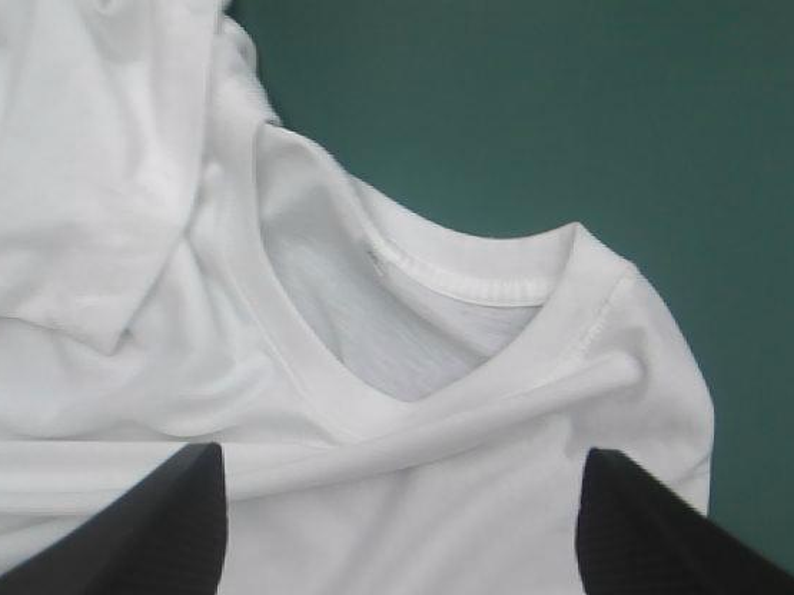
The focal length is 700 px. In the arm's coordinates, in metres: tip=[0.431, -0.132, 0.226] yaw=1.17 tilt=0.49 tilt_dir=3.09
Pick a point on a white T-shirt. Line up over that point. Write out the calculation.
White T-shirt: at (169, 275)
Where the gripper would land: (466, 435)
Offset right in the picture ~ -0.127 m
Offset up in the picture ~ 0.064 m
Picture right, in the arm's axes = (cos(yaw), sin(yaw)) = (cos(1.17), sin(1.17)) = (0.390, 0.921)
Picture up, in the arm's axes = (-sin(yaw), cos(yaw)) = (-0.921, 0.390)
Move = offset right * picture right + offset up * picture up = -0.127 * (0.390, 0.921) + 0.064 * (-0.921, 0.390) = (-0.108, -0.092) m
Goal = tip + move = (0.431, -0.132) + (-0.108, -0.092) = (0.323, -0.224) m
Distance to move = sqrt((-0.108)**2 + (-0.092)**2) = 0.142 m
Lined up to begin with (within 0.02 m)? 0.142 >= 0.02, so no
